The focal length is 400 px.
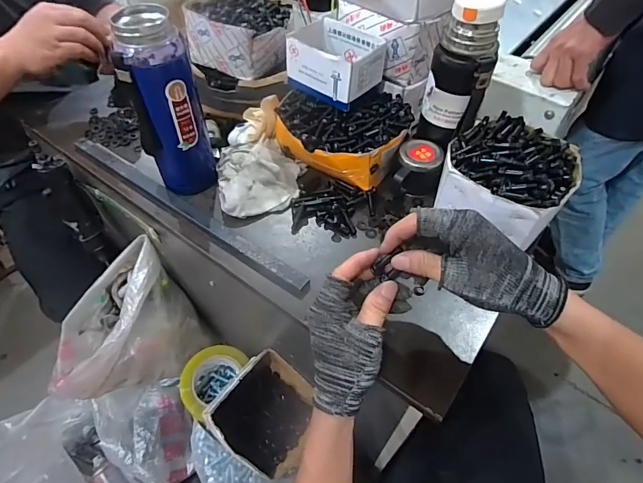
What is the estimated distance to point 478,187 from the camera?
1.524 ft

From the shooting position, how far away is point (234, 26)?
1.911 feet

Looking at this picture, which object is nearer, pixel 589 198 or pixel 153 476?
pixel 153 476

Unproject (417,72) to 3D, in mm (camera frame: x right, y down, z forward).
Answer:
(140, -246, 576)

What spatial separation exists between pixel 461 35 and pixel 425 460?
54.9 centimetres

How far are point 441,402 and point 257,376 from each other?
326 millimetres

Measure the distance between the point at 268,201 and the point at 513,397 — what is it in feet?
1.62

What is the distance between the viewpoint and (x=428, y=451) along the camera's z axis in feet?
1.79

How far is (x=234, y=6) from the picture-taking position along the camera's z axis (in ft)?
2.08

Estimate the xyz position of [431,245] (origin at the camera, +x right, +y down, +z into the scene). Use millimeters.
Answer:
(108, 4, 387)

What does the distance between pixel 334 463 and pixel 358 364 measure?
0.09m

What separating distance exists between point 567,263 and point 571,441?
454mm

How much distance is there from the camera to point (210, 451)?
26.62 inches

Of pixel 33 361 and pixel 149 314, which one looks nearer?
pixel 149 314

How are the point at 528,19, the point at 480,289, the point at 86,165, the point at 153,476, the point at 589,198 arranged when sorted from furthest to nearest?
the point at 589,198
the point at 528,19
the point at 153,476
the point at 86,165
the point at 480,289

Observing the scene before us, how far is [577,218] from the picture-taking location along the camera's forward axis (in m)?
0.98

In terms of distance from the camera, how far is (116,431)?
80.8 centimetres

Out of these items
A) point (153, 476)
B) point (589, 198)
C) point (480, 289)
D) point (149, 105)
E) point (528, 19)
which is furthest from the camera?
point (589, 198)

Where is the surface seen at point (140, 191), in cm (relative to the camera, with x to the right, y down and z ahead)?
(-25.6, -7.1, 56.0)

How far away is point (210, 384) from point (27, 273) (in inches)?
19.09

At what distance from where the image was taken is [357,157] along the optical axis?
522mm

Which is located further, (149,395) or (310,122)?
(149,395)

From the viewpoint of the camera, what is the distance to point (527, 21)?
84.1cm
